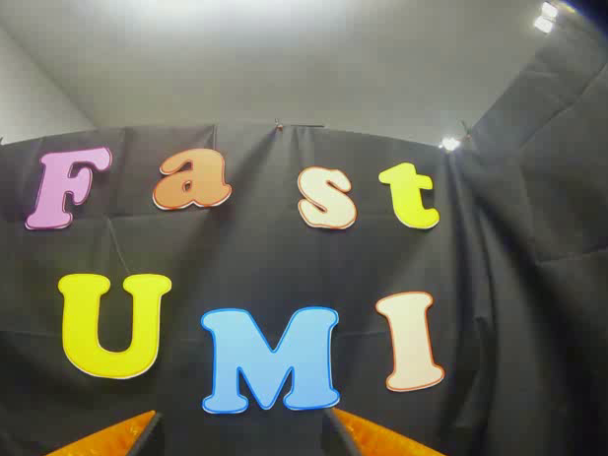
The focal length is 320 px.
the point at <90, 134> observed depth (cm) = 93.7
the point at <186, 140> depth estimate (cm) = 97.5
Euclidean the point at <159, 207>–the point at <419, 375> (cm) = 86.4
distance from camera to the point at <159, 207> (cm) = 83.4
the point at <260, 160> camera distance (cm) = 96.6
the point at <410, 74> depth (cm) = 190.5
